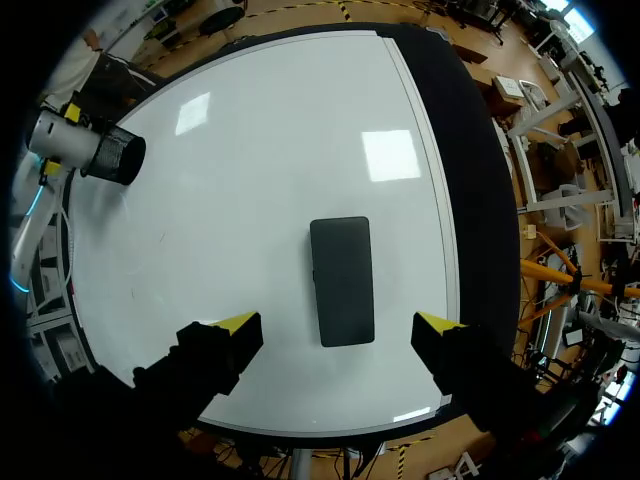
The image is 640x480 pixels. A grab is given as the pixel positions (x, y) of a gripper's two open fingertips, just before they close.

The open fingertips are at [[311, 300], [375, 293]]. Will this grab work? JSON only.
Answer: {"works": true}

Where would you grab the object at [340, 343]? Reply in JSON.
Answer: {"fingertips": [[305, 281], [379, 275]]}

